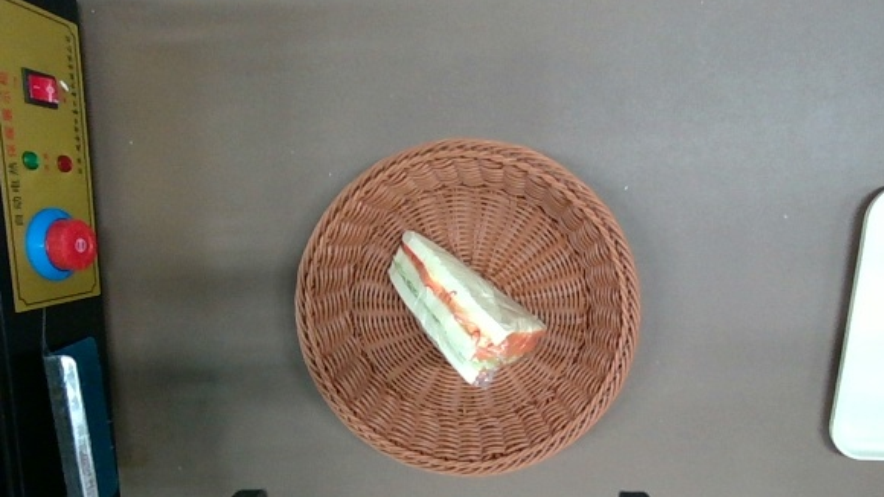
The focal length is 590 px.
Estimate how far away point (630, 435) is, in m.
0.586
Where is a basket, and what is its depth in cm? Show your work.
Pixel: (351, 381)
Edges: (296, 307), (639, 307)
Span in the image = 639 − 296 = 343 px
Actual span ≈ 29.4 cm
Distance from the camera = focal length × actual span ÷ span in the image = 590 × 29.4 ÷ 343 = 50.6 cm
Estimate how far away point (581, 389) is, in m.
0.537
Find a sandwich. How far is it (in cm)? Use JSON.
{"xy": [462, 310], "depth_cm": 45.4}
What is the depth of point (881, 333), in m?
0.556
